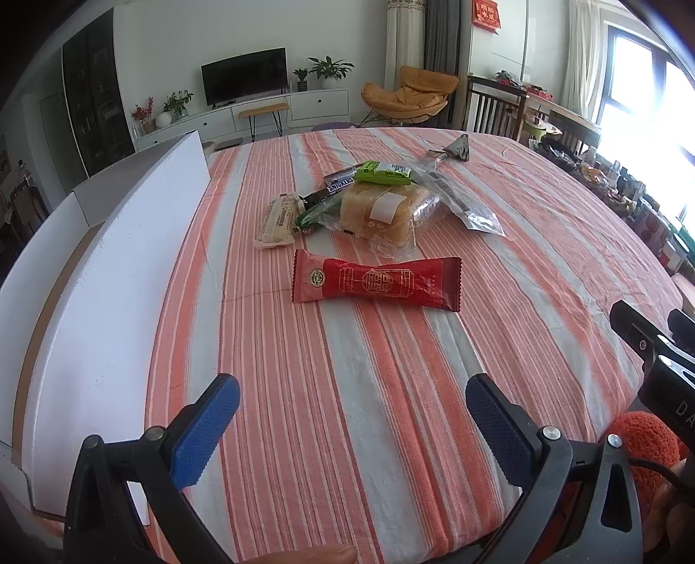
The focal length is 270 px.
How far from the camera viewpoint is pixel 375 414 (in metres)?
0.154

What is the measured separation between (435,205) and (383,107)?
1912 mm

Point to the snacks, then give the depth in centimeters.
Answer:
(374, 204), 22.3 centimeters

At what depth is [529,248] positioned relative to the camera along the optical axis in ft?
0.860

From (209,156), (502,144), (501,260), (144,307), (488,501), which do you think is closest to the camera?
(488,501)

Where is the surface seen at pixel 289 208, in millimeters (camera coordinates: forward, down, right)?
(277, -98, -68)

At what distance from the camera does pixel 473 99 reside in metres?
1.714

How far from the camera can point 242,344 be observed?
7.32 inches

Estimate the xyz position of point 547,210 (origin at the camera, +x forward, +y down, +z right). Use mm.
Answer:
(328, -140, 314)

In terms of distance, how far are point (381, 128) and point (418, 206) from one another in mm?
476

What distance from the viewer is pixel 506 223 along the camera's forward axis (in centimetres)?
29.3

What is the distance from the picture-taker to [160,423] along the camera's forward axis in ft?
0.458

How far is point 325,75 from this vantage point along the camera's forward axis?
1.990m

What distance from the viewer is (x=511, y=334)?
188 mm

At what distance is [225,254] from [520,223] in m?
0.364

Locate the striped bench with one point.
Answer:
(391, 391)

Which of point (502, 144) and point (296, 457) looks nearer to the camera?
point (296, 457)

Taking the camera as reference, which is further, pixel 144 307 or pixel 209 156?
pixel 209 156

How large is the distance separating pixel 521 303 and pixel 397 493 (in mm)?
189
